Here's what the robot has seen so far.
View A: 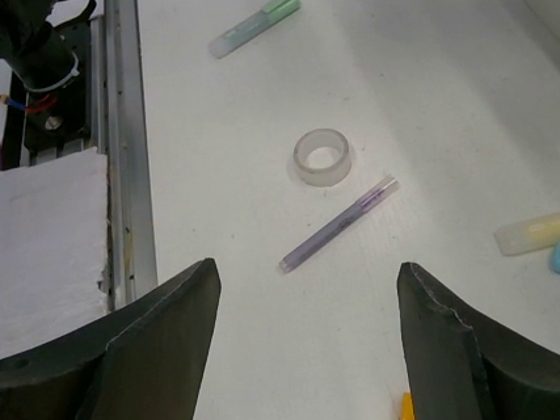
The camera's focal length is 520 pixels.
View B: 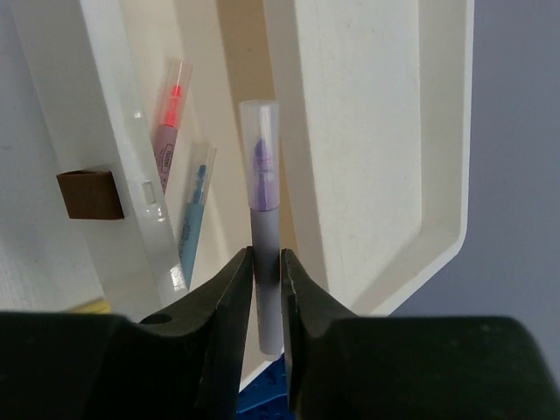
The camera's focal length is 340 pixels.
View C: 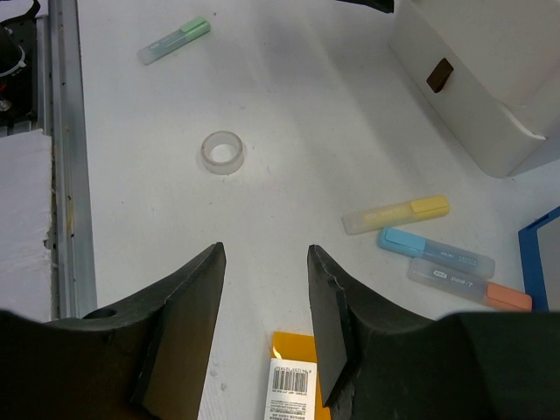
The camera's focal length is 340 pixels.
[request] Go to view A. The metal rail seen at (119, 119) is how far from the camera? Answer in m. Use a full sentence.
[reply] The z-distance from the camera to the metal rail seen at (119, 119) is 0.573 m.
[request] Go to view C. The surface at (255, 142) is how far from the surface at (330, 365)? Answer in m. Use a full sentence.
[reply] The Euclidean distance from the surface at (330, 365) to the surface at (255, 142) measures 0.367 m.
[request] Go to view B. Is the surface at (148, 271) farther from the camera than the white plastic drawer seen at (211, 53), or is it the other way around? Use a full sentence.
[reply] Of the surface at (148, 271) and the white plastic drawer seen at (211, 53), the one sitting further away is the white plastic drawer seen at (211, 53).
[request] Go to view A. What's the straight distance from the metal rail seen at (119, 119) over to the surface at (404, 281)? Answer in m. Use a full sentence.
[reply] The distance of the metal rail seen at (119, 119) from the surface at (404, 281) is about 0.495 m.
